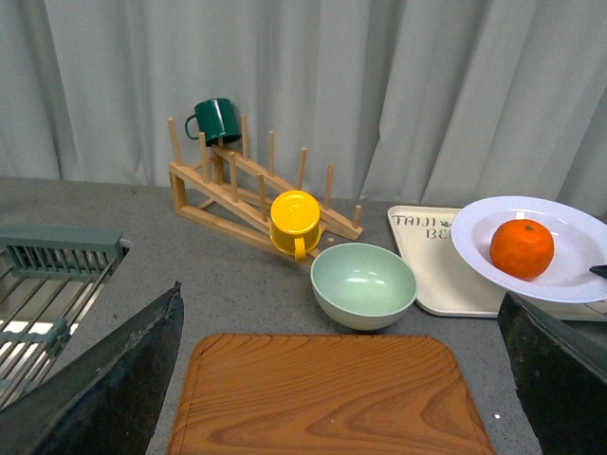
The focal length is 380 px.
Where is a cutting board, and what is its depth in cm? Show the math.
Position in the image: (322, 399)
Edge pixels: (181, 394), (469, 394)
Size in the image = 469 - 181 = 288 px
Real size ≈ 30.4 cm
Distance = focal length × real size / size in the image = 380 × 30.4 / 288 = 40.1 cm
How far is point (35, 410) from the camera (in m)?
0.060
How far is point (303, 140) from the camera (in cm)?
70.9
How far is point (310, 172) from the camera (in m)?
0.731
